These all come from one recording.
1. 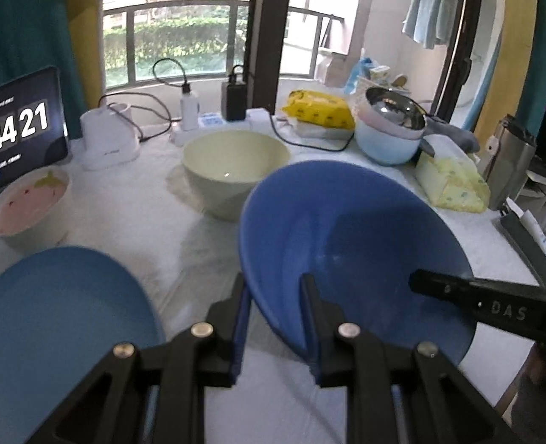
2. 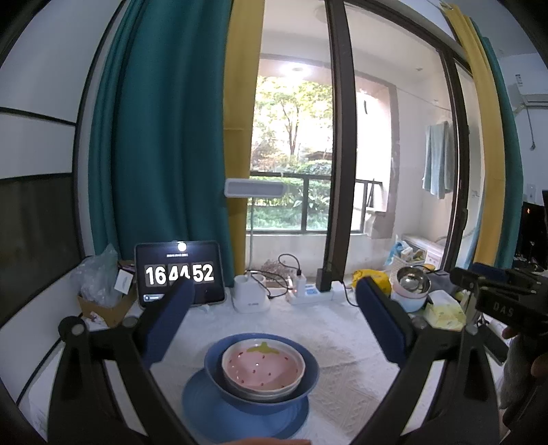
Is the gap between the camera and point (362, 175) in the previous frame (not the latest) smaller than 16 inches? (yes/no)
Yes

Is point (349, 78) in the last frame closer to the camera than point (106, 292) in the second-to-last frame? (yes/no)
No

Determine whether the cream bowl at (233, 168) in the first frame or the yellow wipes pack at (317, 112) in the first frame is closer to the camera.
The cream bowl

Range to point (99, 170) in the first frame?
12.7 inches

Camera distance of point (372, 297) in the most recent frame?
3.6 inches

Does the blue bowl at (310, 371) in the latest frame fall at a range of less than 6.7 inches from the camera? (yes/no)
No

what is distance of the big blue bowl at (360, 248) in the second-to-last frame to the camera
8.3 inches

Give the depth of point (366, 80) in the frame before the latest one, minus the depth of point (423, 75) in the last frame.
-37.4 inches

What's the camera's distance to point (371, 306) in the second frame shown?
3.6 inches

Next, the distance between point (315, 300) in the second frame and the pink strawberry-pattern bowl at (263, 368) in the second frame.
13.1 inches

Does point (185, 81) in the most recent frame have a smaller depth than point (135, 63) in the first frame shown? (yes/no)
Yes

